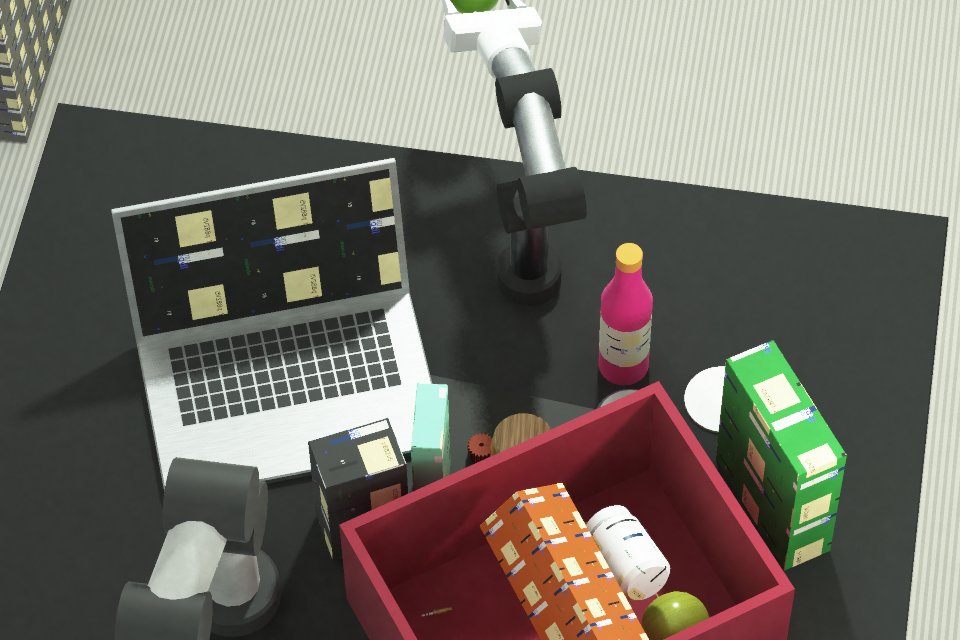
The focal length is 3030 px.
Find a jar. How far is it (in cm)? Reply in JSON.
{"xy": [629, 552], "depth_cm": 331.3}
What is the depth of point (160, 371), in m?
3.619
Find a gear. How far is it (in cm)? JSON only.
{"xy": [479, 447], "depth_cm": 354.4}
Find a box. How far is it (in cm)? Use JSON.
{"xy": [779, 454], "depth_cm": 333.1}
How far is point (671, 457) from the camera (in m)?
3.446
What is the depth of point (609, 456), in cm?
347.3
